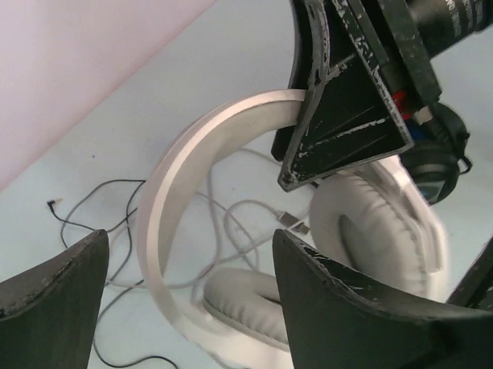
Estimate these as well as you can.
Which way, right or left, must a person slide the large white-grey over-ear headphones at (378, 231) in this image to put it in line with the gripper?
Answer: Left
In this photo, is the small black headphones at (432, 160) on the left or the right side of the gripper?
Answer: Right
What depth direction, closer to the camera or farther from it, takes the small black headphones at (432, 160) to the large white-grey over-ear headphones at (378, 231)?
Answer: Closer
